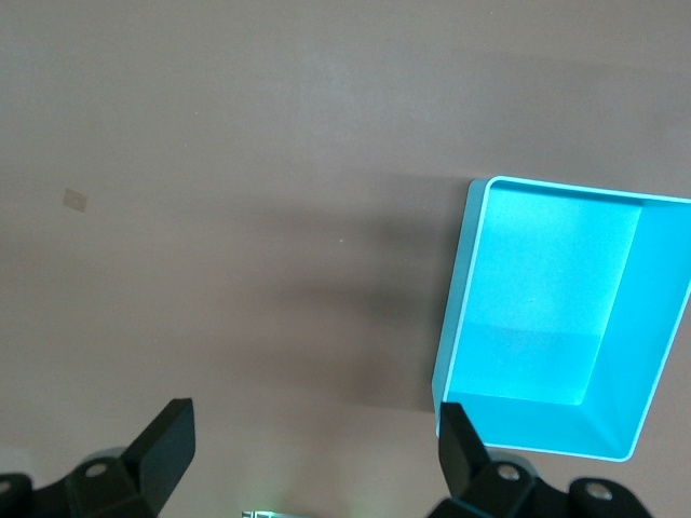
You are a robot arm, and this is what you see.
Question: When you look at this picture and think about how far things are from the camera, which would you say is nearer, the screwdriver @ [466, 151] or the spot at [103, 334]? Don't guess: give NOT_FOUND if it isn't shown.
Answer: NOT_FOUND

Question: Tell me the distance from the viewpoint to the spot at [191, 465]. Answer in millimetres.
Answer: 642

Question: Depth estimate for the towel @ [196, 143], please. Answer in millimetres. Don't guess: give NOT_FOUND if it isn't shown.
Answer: NOT_FOUND

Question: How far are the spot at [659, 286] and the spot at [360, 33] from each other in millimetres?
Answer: 456

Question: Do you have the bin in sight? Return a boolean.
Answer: True

